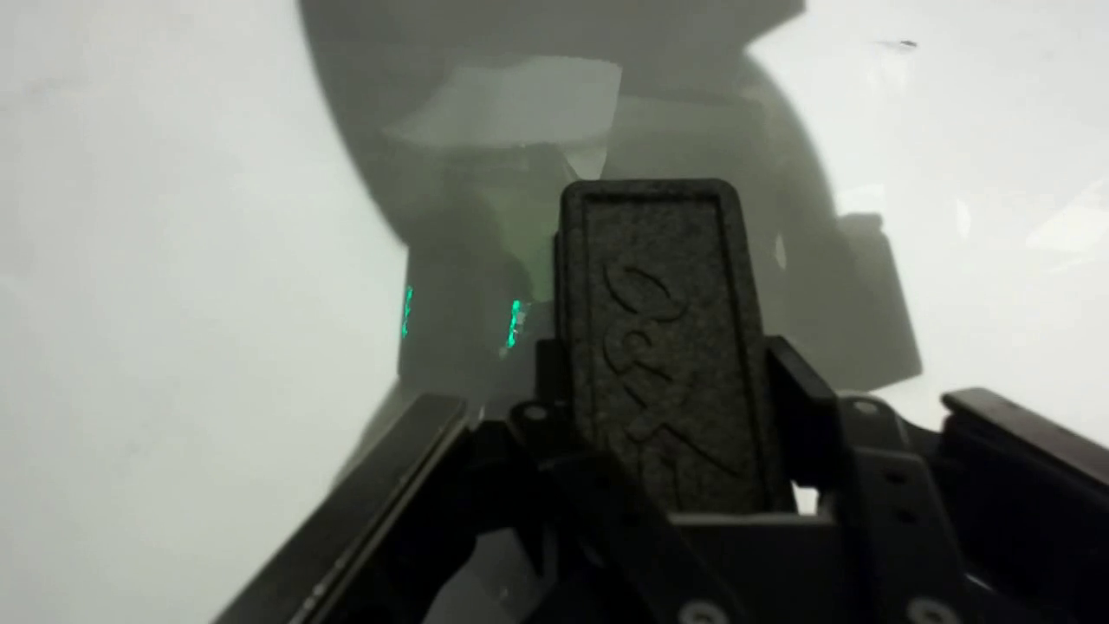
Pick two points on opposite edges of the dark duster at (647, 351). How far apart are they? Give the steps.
True span ≈ 4.9 cm
Opposite edges: (567, 365), (762, 332)
Span in the image = sqrt((762 - 567)^2 + (365 - 332)^2) = 198 px
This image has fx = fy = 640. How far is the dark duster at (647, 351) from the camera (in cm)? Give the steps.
Depth = focal length * true span / span in the image = 640 * 4.9 / 198 = 15.8 cm
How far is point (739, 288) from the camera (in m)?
0.161
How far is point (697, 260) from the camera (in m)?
0.167
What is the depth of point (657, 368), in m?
0.151
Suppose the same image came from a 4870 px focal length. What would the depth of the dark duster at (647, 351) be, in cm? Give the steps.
Depth = focal length * true span / span in the image = 4870 * 4.9 / 198 = 120.5 cm
